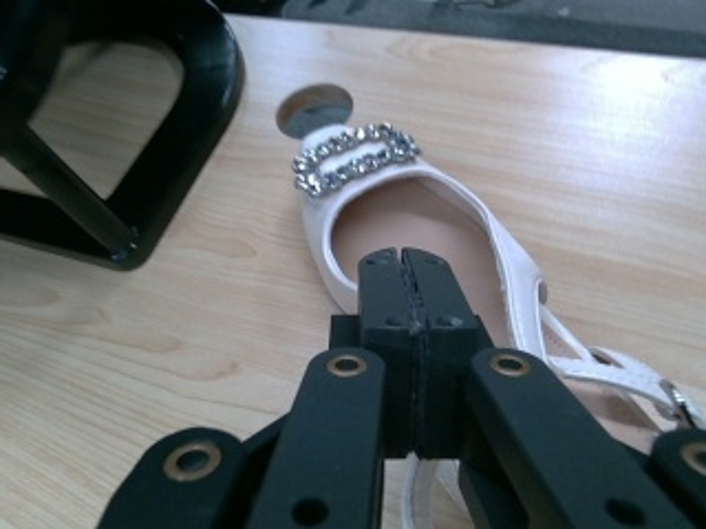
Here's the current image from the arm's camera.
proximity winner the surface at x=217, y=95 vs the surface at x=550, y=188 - the surface at x=550, y=188
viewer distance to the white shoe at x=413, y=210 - 0.224 m
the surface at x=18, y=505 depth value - 0.208 m
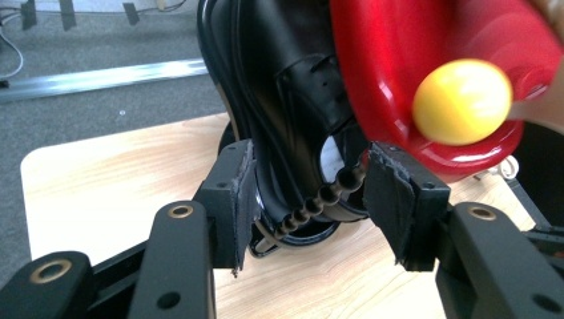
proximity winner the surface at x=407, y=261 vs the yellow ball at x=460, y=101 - the surface at x=407, y=261
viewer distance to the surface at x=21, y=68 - 1.087 m
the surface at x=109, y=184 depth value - 0.385 m
